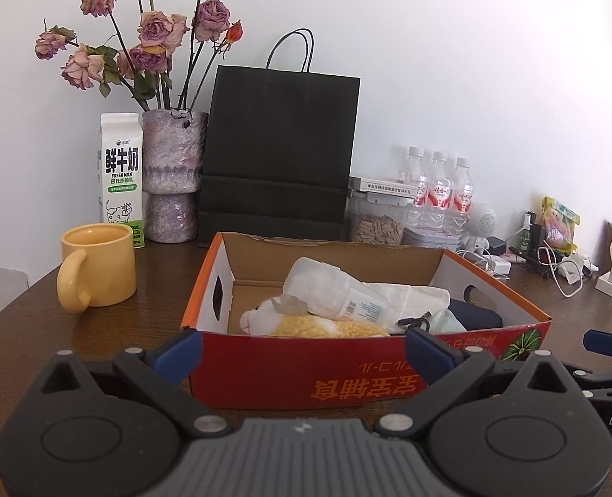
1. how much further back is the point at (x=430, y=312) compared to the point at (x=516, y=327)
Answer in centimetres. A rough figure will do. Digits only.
6
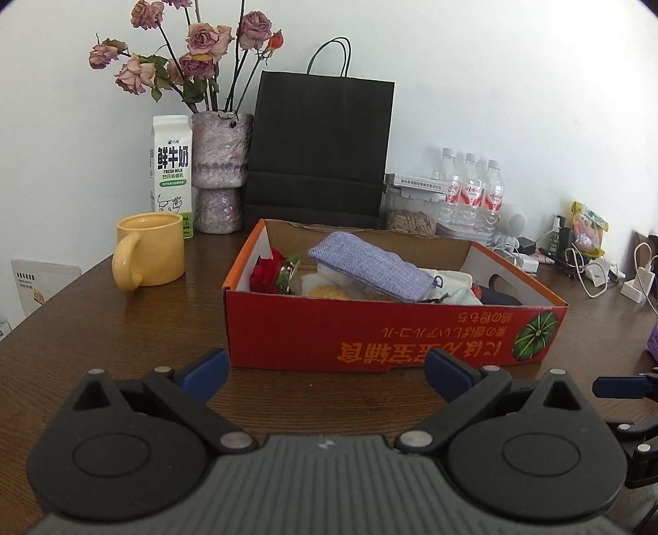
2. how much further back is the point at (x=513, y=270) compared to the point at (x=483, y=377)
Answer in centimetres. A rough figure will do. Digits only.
25
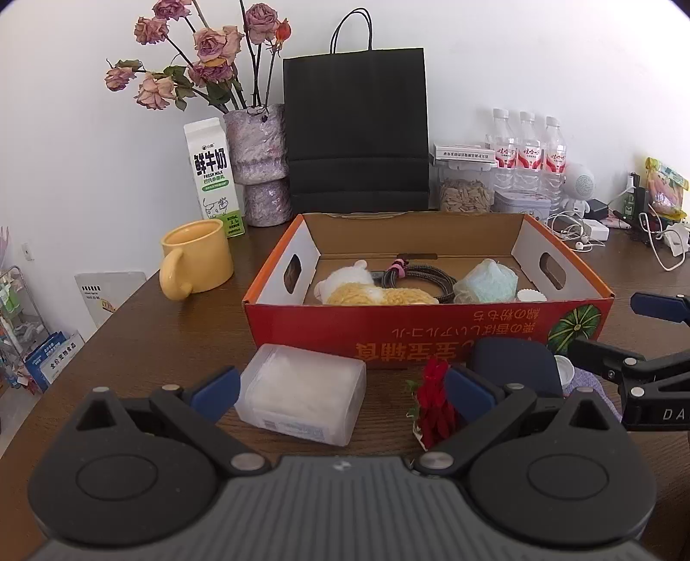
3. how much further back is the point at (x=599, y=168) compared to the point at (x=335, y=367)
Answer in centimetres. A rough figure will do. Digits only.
32
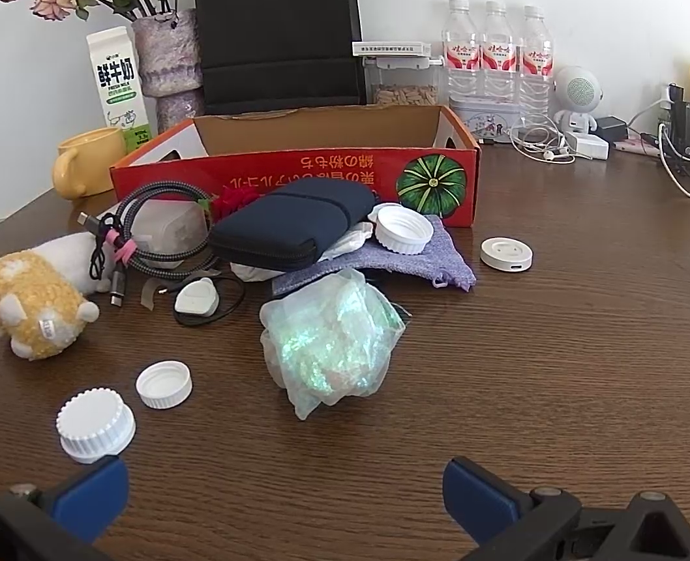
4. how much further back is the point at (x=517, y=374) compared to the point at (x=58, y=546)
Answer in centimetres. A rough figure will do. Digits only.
20
